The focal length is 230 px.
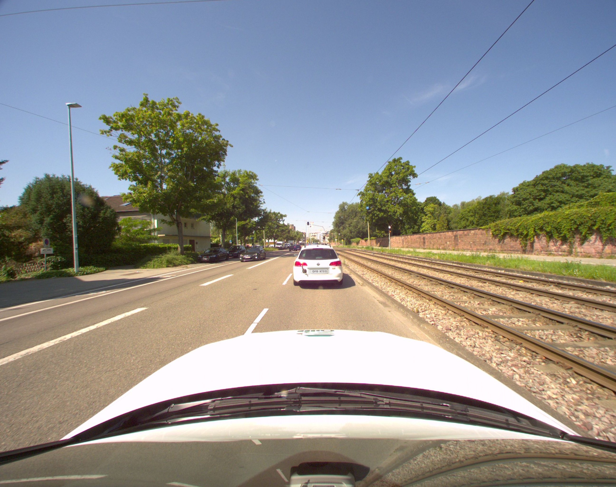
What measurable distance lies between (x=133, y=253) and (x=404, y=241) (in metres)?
35.1

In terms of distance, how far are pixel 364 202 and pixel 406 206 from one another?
368 inches

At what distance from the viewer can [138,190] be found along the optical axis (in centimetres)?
1894

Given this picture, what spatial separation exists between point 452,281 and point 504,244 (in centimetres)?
1408

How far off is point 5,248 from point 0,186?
13142 mm

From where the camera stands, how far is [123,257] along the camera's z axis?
64.3 feet

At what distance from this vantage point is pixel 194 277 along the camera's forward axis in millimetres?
11129

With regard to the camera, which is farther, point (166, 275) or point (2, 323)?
point (166, 275)

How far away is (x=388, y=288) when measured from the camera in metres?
7.31

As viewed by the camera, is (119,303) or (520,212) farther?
(520,212)

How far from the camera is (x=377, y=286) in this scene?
7242 mm

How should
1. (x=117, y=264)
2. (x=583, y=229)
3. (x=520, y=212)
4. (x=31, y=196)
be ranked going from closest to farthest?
(x=583, y=229) < (x=31, y=196) < (x=117, y=264) < (x=520, y=212)

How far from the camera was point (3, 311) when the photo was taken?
643cm

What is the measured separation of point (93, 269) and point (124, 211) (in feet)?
64.8

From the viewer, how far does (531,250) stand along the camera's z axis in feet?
49.8

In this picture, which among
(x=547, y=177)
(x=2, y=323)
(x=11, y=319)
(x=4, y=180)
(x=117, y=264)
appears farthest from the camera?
(x=547, y=177)

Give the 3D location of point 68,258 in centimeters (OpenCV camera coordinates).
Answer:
(-1604, 103, 1515)

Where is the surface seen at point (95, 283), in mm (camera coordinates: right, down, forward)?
(-10482, 1989, 11161)

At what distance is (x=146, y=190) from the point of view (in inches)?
704

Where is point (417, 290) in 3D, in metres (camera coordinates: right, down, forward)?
(3.14, 1.42, 6.90)

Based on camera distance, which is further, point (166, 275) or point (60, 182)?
point (60, 182)

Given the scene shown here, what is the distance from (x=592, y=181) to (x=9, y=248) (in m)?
85.7

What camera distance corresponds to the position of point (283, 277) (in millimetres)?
10284
